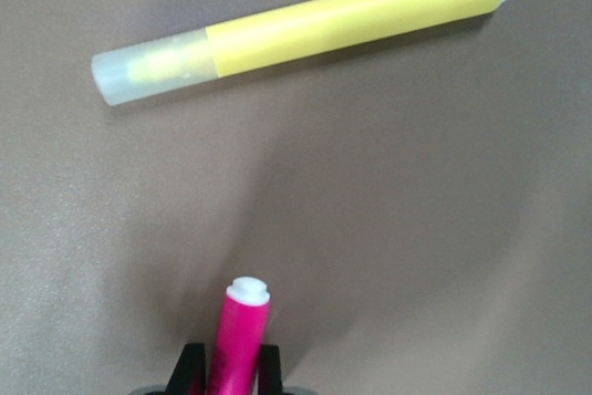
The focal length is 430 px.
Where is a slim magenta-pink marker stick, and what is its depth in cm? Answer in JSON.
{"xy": [231, 374], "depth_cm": 14.6}
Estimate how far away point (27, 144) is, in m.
0.138
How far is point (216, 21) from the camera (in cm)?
13.6
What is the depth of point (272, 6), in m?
0.136
